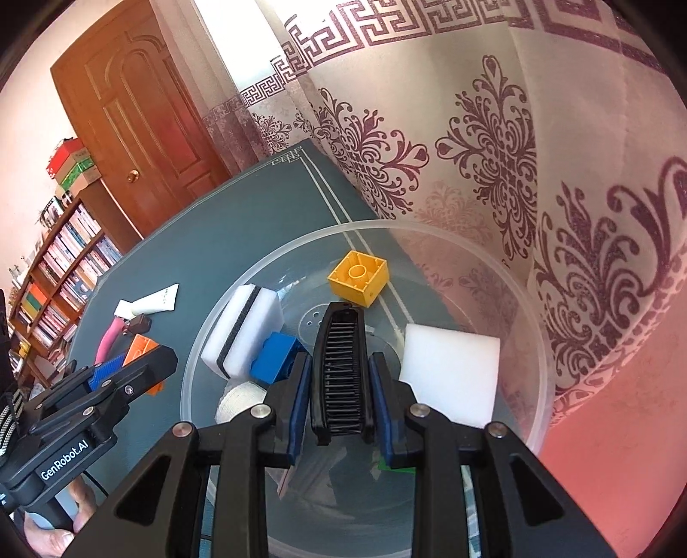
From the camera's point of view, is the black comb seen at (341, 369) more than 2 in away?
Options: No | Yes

Yes

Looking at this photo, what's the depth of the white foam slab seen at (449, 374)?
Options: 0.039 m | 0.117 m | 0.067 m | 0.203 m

0.117 m

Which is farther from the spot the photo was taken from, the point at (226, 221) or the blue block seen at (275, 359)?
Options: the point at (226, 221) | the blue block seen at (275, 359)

the point at (226, 221)

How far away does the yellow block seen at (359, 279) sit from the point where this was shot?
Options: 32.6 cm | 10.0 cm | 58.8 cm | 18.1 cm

18.1 cm

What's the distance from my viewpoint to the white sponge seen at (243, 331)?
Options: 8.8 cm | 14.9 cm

14.9 cm

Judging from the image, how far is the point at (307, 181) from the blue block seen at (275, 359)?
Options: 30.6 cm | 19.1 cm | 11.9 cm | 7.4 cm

30.6 cm

